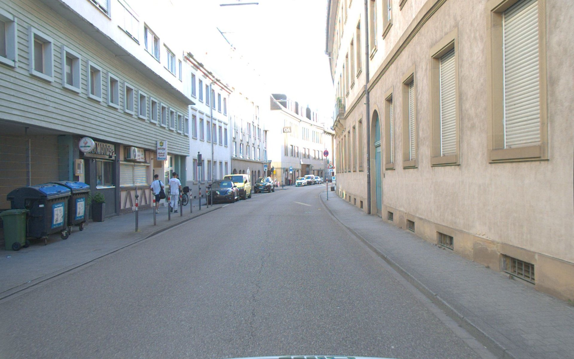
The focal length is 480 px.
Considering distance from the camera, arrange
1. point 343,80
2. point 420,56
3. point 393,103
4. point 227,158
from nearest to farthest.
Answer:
point 420,56 < point 393,103 < point 343,80 < point 227,158

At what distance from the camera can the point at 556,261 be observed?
231 inches

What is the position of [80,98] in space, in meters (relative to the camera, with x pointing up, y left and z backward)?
(2.45, 6.97, -15.93)

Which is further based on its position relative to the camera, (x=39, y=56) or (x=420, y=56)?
(x=39, y=56)

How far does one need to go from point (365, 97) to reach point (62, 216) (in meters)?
12.7

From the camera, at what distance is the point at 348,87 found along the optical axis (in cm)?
2832

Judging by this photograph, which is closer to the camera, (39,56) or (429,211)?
(429,211)

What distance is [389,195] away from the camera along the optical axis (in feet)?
52.1

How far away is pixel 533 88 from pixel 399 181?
7.55 meters

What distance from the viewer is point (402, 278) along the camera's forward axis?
24.7 ft

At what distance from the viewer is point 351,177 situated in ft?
88.9

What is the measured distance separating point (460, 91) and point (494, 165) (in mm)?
1828

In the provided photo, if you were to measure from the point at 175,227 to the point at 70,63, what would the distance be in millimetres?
6152

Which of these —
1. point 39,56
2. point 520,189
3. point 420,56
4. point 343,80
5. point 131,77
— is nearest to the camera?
point 520,189

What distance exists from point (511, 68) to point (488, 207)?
82.7 inches

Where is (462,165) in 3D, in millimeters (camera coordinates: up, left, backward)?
(185, -3136, -8839)

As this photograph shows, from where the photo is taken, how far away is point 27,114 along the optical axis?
1262cm

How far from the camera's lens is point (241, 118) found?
5388 cm

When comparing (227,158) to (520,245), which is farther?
(227,158)

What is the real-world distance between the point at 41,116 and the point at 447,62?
1071cm

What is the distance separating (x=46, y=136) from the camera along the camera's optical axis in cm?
1613

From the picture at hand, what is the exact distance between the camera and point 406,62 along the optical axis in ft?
42.6

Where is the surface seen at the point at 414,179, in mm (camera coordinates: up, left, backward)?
(-83, -3123, -12284)
